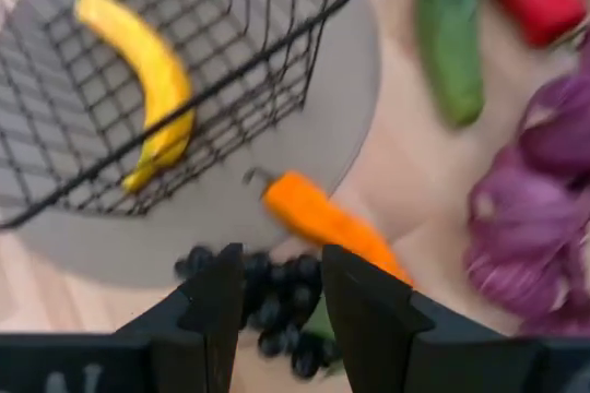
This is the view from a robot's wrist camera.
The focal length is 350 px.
Do we move right or left to line up with the cucumber at [441, 31]? Answer in a sentence.
Relative to the gripper, the cucumber at [441, 31] is on the right.

Checking: how far is the red pepper from my camera right now in centimetres? A rough figure will do. Answer in a sentence.
The depth at the red pepper is 24 centimeters.

How far above or below the gripper's pointing line does the red pepper sit in the in-hand camera in centimetres? A rough figure will do. Answer in a sentence.
Seen from the wrist camera, the red pepper sits off the gripper axis vertically, at 8 centimeters up.

